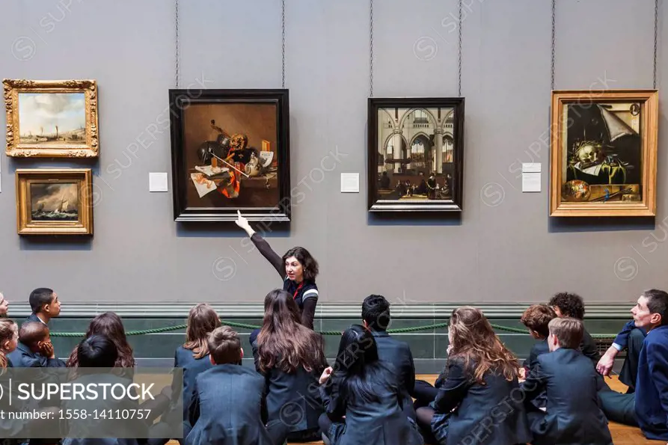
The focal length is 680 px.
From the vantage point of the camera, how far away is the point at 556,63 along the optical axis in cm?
868

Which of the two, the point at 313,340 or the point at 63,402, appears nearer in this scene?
the point at 63,402

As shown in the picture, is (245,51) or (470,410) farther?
(245,51)

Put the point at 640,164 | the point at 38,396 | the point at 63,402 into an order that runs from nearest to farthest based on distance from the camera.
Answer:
1. the point at 63,402
2. the point at 38,396
3. the point at 640,164

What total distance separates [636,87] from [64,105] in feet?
24.2

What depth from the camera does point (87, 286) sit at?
354 inches

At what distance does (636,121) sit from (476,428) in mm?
5018

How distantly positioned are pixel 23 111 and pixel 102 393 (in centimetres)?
507

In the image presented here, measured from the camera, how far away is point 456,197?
28.4ft

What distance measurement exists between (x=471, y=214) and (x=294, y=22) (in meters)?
3.38

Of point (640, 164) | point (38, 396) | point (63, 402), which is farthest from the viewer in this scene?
point (640, 164)

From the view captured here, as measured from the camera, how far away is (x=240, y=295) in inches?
352

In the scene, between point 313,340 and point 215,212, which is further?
point 215,212

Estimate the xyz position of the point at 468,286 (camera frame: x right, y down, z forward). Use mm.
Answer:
(1774, 848, 8863)

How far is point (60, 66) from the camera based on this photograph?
885 cm

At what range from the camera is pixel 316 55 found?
8776 mm

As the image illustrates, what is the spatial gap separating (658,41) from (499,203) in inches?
114

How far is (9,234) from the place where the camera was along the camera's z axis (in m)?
8.99

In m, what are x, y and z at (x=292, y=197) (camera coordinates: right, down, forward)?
(-0.54, -0.32, 8.85)

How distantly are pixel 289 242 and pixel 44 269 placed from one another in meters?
3.26

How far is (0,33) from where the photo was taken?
29.0 feet

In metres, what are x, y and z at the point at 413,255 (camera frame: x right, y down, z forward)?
(1.04, 0.43, 8.85)

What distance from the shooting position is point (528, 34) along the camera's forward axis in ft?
28.5
